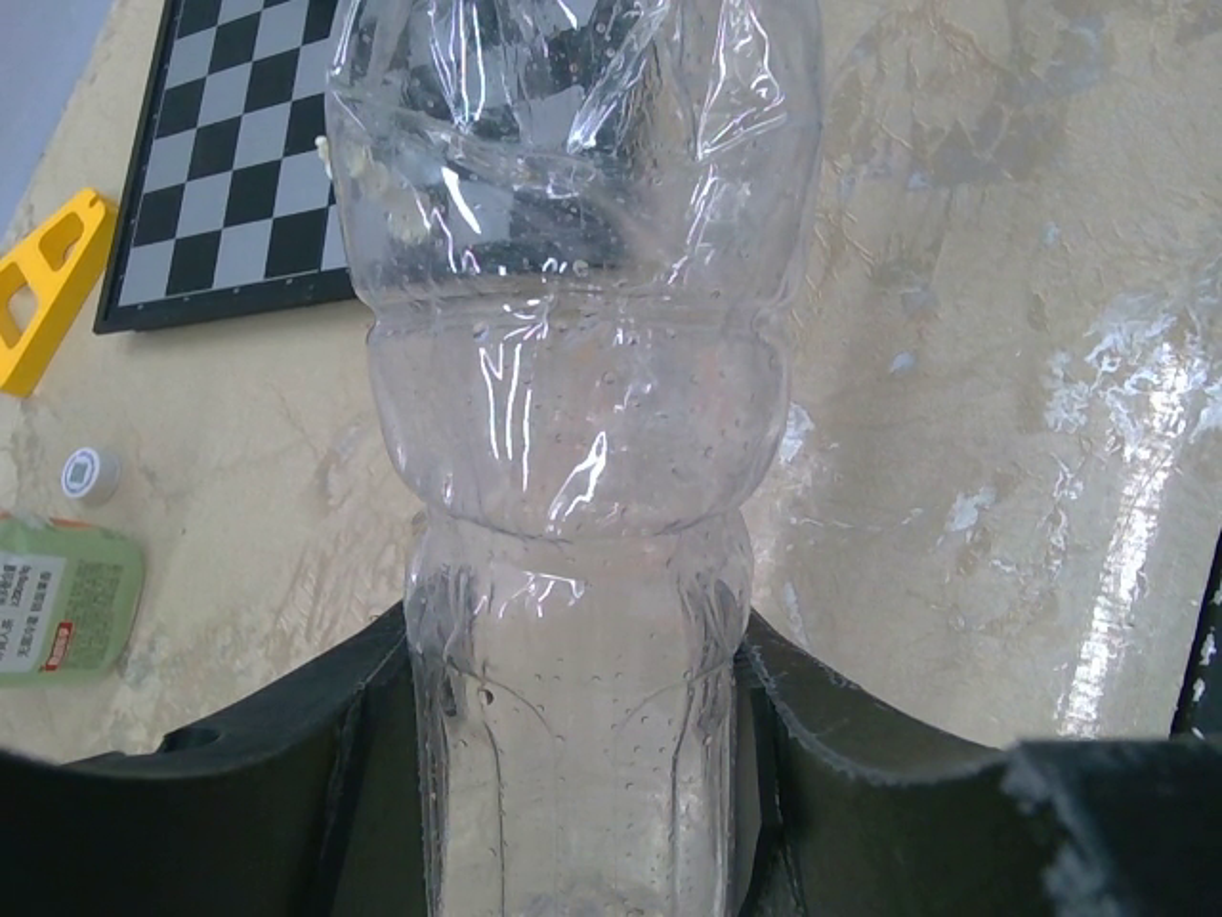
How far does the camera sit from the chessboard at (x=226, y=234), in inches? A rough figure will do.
The camera is 16 inches from the chessboard at (x=226, y=234).

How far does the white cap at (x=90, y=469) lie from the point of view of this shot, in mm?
404 millimeters or so.

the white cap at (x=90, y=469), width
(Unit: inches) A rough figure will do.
About 1 inch across.

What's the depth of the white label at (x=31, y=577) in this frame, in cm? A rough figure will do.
Roughly 33 centimeters.

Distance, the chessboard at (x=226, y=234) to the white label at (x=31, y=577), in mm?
About 194 millimeters, straight-line.

